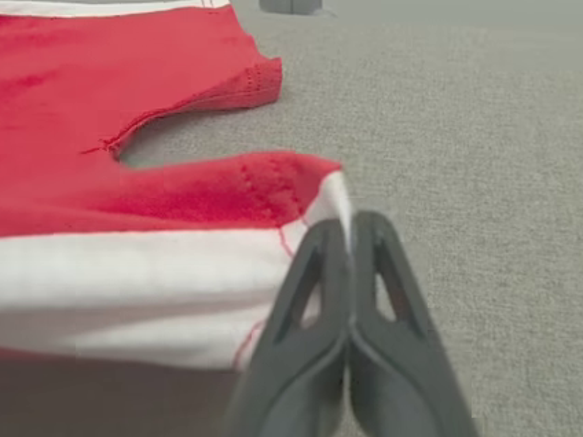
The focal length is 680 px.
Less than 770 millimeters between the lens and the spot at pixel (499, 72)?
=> yep
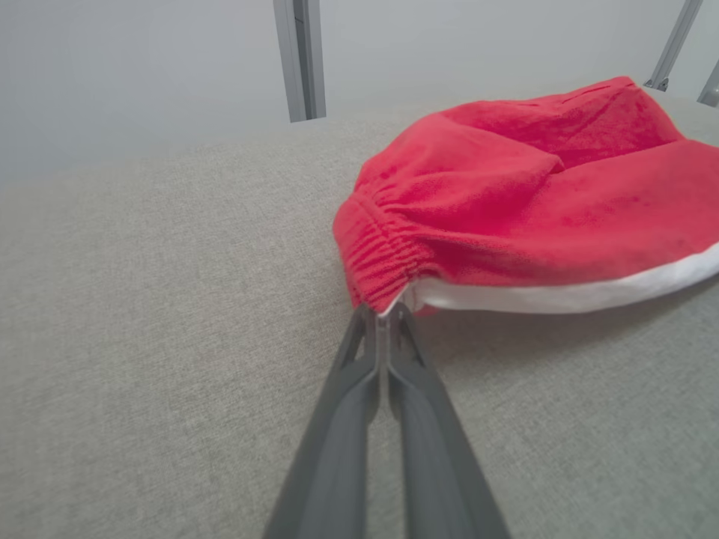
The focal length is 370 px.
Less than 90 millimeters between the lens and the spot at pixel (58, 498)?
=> nope
